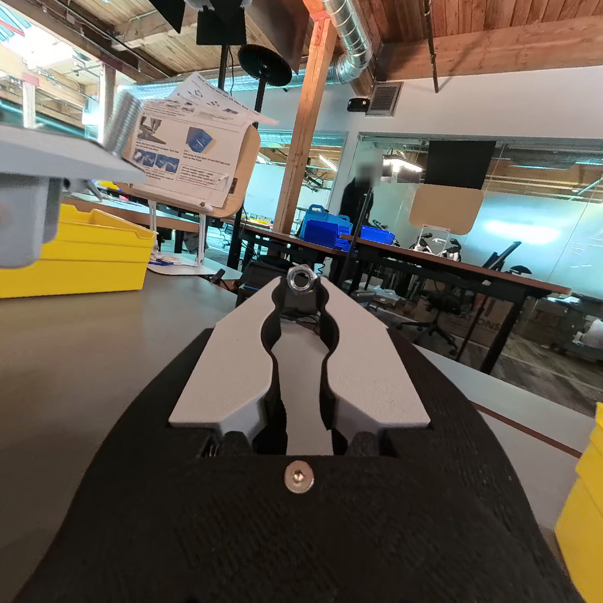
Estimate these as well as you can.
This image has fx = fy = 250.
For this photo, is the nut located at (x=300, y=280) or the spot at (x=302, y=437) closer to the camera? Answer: the nut located at (x=300, y=280)
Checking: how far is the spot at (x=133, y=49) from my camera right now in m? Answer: 4.78 m
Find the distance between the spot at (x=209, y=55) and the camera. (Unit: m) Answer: 4.49 m
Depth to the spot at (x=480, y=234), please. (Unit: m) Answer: 3.14 m
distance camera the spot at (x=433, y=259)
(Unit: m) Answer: 1.44 m
